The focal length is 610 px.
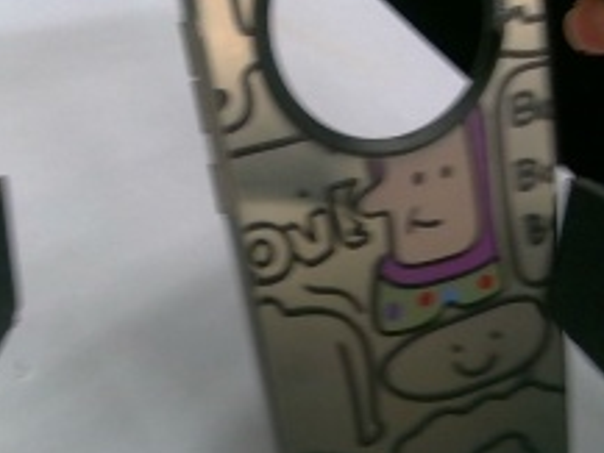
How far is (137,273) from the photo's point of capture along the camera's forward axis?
20.9cm

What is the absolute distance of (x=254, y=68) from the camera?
0.395ft

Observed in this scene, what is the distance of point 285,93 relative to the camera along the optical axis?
124mm

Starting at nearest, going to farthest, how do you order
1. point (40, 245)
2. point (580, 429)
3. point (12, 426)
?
point (12, 426) → point (40, 245) → point (580, 429)

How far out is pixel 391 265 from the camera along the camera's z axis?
0.141 metres

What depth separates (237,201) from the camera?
12.6 centimetres

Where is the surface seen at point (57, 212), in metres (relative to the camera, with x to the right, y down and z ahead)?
(-0.086, -0.005, 0.203)

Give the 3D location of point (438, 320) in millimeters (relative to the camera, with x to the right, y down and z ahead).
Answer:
(31, 22, 149)

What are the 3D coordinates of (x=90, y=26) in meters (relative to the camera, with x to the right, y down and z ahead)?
(-0.100, -0.095, 0.272)

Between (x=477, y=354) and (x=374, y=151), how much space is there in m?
0.058

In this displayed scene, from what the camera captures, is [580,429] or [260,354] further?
[580,429]

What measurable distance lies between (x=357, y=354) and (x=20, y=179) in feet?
0.441

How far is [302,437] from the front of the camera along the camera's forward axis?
14.4 cm

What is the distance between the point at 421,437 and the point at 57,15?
0.762ft

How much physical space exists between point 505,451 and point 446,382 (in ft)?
0.092

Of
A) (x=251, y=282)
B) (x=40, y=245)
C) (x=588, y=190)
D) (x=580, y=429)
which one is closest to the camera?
(x=588, y=190)

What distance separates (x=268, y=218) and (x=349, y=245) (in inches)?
0.78

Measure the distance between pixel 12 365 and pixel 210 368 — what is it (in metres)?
0.065

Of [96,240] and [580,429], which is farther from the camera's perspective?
[580,429]

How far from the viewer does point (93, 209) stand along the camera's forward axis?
0.213 meters

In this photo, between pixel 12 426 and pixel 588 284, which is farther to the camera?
pixel 12 426

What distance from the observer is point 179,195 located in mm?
241

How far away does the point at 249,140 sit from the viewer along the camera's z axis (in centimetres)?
12.3
